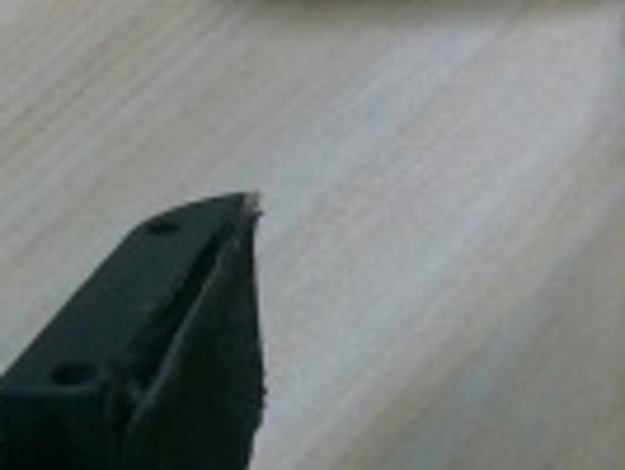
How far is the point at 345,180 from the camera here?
0.15 metres

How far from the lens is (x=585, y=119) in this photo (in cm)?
14.7

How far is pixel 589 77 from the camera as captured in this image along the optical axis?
14.9 centimetres

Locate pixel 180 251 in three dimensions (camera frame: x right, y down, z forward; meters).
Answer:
(-0.011, 0.001, 0.089)

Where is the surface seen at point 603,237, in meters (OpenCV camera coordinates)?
(0.041, 0.000, 0.141)

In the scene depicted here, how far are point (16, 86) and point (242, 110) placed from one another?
3.4 centimetres

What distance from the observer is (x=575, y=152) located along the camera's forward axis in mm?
146

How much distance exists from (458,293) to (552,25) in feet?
0.15

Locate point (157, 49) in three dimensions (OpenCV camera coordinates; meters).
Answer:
(-0.023, -0.028, 0.160)

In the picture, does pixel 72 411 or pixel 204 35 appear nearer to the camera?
pixel 72 411

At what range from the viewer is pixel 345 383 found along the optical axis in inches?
5.47

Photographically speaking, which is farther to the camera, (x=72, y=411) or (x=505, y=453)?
(x=505, y=453)

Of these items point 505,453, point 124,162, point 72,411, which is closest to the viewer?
point 72,411

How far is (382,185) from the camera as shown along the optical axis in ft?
0.48

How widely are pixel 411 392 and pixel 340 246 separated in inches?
0.90

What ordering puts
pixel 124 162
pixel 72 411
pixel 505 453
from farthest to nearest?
pixel 124 162, pixel 505 453, pixel 72 411

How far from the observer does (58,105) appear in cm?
15.9

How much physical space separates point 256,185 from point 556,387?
0.05 meters

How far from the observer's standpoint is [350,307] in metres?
0.14

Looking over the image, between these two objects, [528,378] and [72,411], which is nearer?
[72,411]

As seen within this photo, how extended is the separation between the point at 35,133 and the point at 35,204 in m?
0.01

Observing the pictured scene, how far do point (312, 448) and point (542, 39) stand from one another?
69mm

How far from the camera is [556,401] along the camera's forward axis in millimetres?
134
